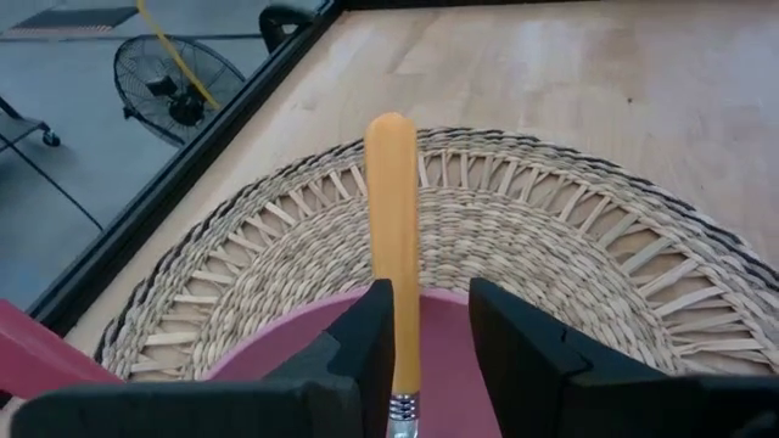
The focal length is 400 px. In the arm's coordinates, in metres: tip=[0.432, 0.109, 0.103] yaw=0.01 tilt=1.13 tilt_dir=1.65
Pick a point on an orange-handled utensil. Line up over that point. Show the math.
Orange-handled utensil: pixel (392, 263)
Where the gripper would land: (440, 361)
Offset right in the image ~ -0.010 m
Offset up in the image ~ 0.011 m
Image right, in the arm's axes = (cos(yaw), sin(yaw)) = (cos(0.01), sin(0.01)) = (1.000, 0.010)
Image up, in the arm's axes = (-sin(yaw), cos(yaw)) = (-0.010, 1.000)
Move = offset right * image right + offset up * image up = -0.010 * (1.000, 0.010) + 0.011 * (-0.010, 1.000) = (-0.010, 0.011) m
Target = tip + move = (0.432, 0.109) + (-0.010, 0.011) = (0.422, 0.120) m
Length of the move = sqrt((-0.010)**2 + 0.011**2) = 0.015 m
Already lined up (within 0.02 m)? 0.015 < 0.02, so yes
